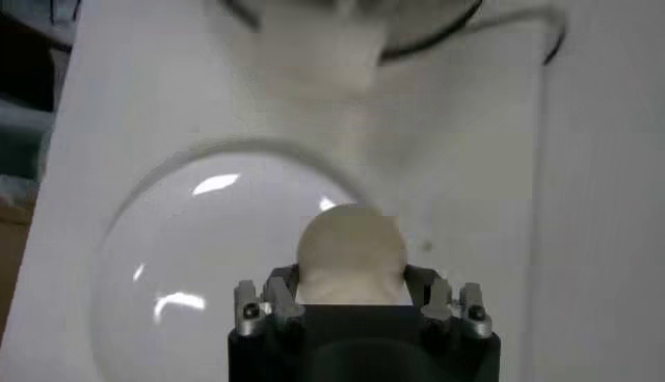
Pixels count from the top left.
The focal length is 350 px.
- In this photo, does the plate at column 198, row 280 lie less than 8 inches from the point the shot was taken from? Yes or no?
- no
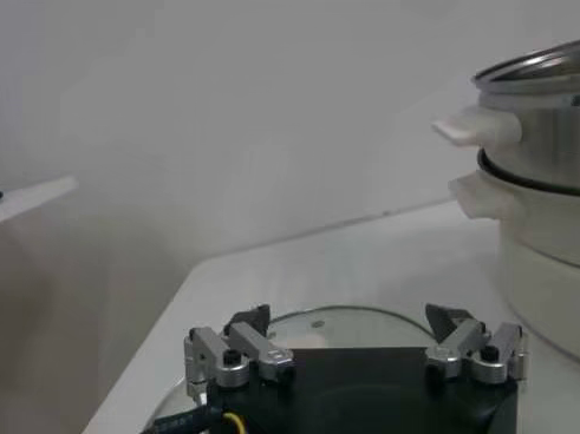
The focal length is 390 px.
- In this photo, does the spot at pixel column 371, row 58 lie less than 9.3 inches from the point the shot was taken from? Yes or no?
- no
